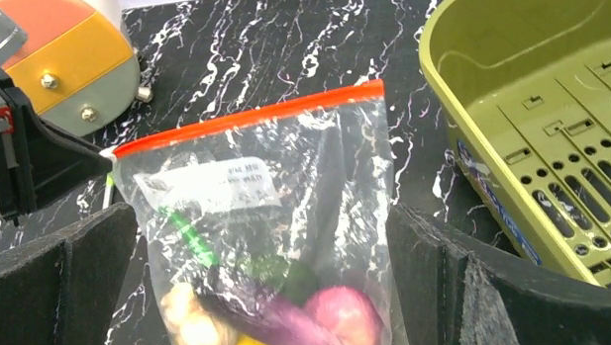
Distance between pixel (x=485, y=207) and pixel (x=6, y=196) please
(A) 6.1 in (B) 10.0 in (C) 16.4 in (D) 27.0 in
C
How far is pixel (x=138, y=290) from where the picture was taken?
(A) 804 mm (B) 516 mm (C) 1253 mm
B
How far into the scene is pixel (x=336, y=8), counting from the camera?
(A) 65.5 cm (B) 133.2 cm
A
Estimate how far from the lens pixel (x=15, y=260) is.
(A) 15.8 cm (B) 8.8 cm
B
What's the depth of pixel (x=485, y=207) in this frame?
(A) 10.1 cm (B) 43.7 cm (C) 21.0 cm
B
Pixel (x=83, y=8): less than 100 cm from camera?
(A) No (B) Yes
B
